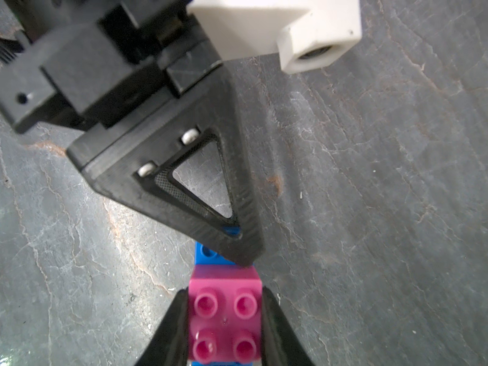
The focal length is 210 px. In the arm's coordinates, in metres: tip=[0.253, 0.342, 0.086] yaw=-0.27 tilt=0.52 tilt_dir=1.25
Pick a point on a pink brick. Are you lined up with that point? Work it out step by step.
Pink brick: pixel (224, 320)
Where the gripper would land: (225, 299)
Gap right in the picture ≈ -0.001 m
Gap up in the picture ≈ -0.002 m
Picture right, in the arm's axes = (cos(yaw), sin(yaw)) = (cos(-0.27), sin(-0.27)) = (0.964, -0.267)
Picture up, in the arm's axes = (-sin(yaw), cos(yaw)) = (0.267, 0.964)
Move = gap right × picture right + gap up × picture up = -0.001 × (0.964, -0.267) + (-0.002) × (0.267, 0.964) = (-0.001, -0.002) m
Target = tip + move = (0.253, 0.342) + (-0.001, -0.002) = (0.252, 0.340) m
Distance to move = √((-0.001)² + (-0.002)²) = 0.002 m
Lined up (within 0.02 m)? 0.002 < 0.02, so yes
